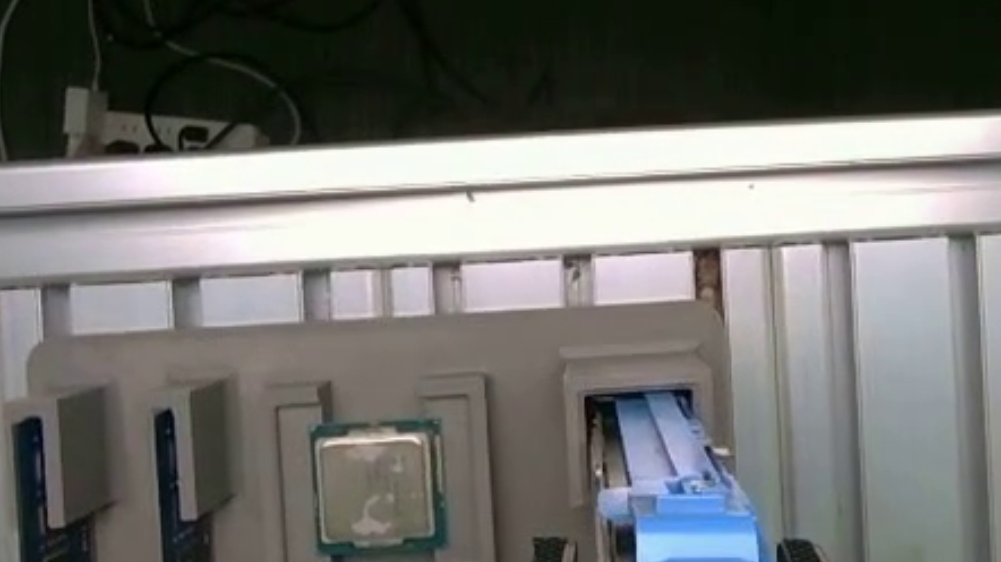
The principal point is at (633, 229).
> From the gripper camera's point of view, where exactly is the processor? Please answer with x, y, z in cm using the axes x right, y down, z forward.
(-7.3, 7.4, 25.5)
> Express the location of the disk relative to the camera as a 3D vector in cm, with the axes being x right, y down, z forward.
(0.7, 4.4, 17.4)
